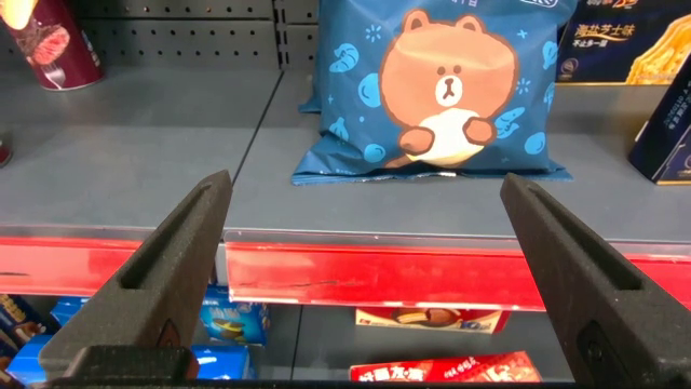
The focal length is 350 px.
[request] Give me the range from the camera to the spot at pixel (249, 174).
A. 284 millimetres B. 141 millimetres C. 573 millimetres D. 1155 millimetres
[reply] A
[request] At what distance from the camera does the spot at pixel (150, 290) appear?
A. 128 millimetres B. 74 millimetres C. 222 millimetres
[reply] B
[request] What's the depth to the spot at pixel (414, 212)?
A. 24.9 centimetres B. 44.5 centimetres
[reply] A
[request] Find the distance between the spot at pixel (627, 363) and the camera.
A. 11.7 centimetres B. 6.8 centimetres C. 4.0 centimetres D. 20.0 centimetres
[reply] B
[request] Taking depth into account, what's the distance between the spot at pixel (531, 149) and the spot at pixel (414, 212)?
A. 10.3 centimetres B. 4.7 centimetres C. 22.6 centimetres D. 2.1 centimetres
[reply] A
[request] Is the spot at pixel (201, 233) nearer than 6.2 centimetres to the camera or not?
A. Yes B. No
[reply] B
